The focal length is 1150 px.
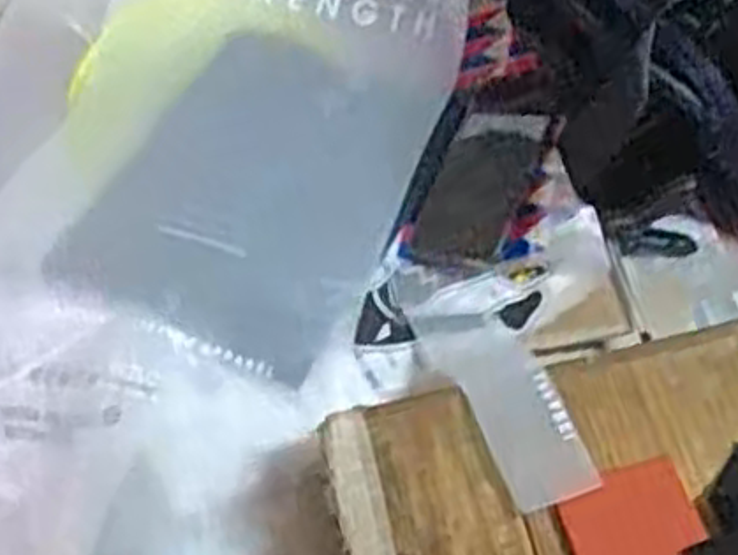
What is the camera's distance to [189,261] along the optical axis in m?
0.91

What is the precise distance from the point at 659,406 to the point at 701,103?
0.22 m

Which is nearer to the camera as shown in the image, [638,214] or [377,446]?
[377,446]

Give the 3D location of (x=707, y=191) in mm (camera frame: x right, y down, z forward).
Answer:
(260, -66, 866)

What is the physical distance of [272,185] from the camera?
920 millimetres

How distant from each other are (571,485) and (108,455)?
33.0cm

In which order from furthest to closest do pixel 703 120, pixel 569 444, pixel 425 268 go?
pixel 425 268 > pixel 703 120 > pixel 569 444

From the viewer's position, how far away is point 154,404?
32.20 inches

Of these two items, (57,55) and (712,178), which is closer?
(712,178)

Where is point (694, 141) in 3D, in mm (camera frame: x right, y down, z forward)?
(234, -97, 809)

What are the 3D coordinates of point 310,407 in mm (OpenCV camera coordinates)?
(-40, 91, 828)

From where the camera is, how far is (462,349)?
0.83 m

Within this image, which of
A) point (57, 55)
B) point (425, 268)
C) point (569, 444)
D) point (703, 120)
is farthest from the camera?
point (57, 55)

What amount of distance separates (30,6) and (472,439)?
55.8 centimetres

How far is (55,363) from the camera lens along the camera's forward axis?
32.83 inches

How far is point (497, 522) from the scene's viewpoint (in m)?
0.69

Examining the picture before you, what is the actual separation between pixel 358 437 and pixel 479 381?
10.1 cm

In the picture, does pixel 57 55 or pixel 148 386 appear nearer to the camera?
pixel 148 386

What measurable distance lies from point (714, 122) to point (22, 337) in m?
0.52

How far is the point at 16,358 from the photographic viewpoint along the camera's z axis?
2.792 ft

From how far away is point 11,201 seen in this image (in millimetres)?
963

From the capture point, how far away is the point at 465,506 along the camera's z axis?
2.281 ft

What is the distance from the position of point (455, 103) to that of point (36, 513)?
17.42 inches
